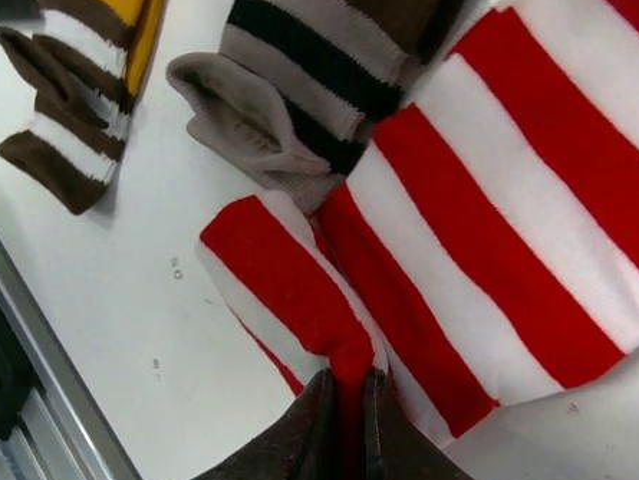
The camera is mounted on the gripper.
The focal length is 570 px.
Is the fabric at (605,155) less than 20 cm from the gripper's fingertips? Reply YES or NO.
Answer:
YES
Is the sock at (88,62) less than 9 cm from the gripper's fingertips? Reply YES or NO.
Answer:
NO
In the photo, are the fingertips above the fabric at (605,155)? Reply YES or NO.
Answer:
NO
